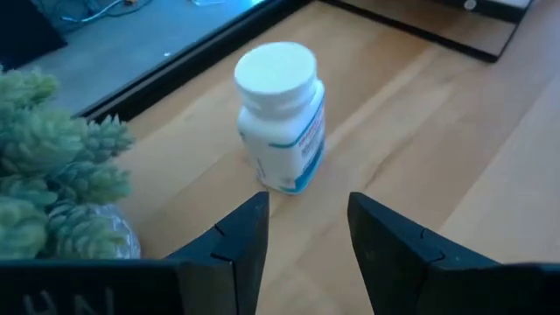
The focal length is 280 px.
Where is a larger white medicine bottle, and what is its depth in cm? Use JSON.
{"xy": [280, 115], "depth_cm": 13.6}
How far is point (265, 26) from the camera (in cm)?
30.7
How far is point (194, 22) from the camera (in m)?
1.716
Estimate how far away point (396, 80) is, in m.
0.243
